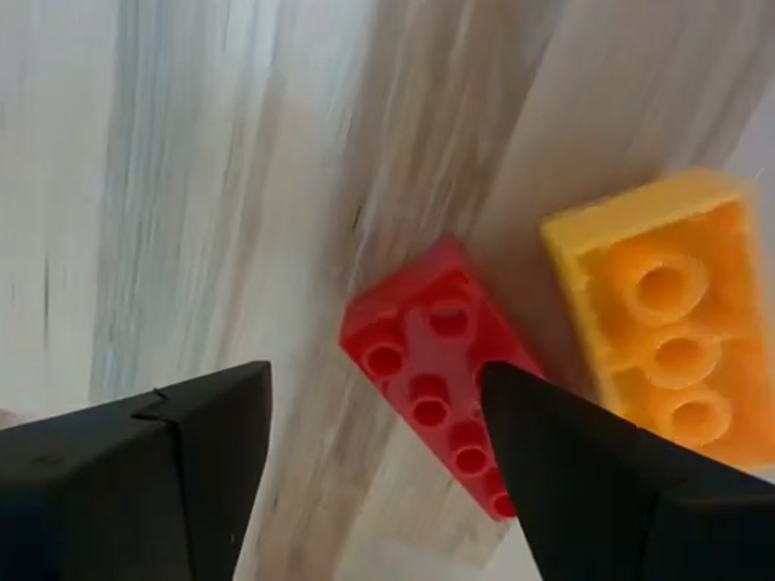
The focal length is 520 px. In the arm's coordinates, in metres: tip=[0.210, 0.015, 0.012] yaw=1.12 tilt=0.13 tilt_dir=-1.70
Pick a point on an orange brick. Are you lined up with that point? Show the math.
Orange brick: at (664, 315)
Spot straight below the gripper: (380, 378)
Error right in the picture ~ 0.052 m
Error up in the picture ~ 0.019 m
Picture right, in the arm's axes = (cos(yaw), sin(yaw)) = (cos(1.12), sin(1.12)) = (0.436, 0.900)
Picture up, in the arm's axes = (-sin(yaw), cos(yaw)) = (-0.900, 0.436)
Move = error right * picture right + error up * picture up = 0.052 * (0.436, 0.900) + 0.019 * (-0.900, 0.436) = (0.006, 0.055) m
Target = tip + move = (0.210, 0.015) + (0.006, 0.055) = (0.216, 0.070) m
Distance to move = sqrt(0.006**2 + 0.055**2) = 0.055 m
Lined up (within 0.02 m)? 0.055 >= 0.02, so no
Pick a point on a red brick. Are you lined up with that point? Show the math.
Red brick: at (438, 396)
Spot straight below the gripper: (380, 378)
Error right in the picture ~ 0.012 m
Error up in the picture ~ -0.003 m
Picture right, in the arm's axes = (cos(yaw), sin(yaw)) = (cos(1.12), sin(1.12)) = (0.436, 0.900)
Picture up, in the arm's axes = (-sin(yaw), cos(yaw)) = (-0.900, 0.436)
Move = error right * picture right + error up * picture up = 0.012 * (0.436, 0.900) + (-0.003) * (-0.900, 0.436) = (0.008, 0.009) m
Target = tip + move = (0.210, 0.015) + (0.008, 0.009) = (0.218, 0.024) m
Distance to move = sqrt(0.008**2 + 0.009**2) = 0.012 m
Lined up (within 0.02 m)? 0.012 < 0.02, so yes
